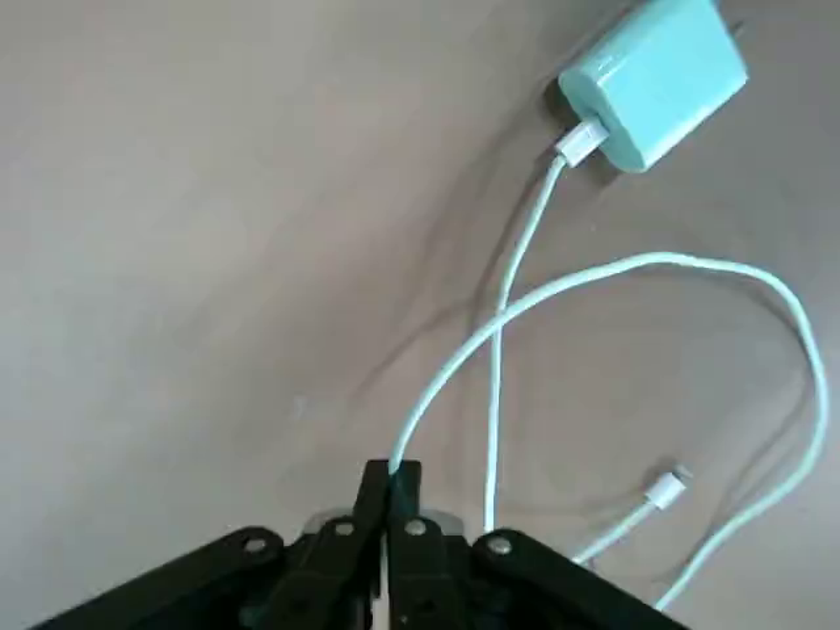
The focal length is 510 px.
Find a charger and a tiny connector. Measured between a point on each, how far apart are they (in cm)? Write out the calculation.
Charger: at (670, 64), depth ≈ 16.1 cm
Tiny connector: at (587, 137), depth ≈ 17.7 cm
Difference in the image plane ≈ 2.8 cm
Depth difference = 17.7 − 16.1 = 1.6 cm
Straight-line distance = √(difference in the image plane² + depth difference²) = √(2.8² + 1.6²) = 3.2 cm
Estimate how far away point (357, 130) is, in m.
0.179
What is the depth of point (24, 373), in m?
0.192
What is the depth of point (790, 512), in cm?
27.4
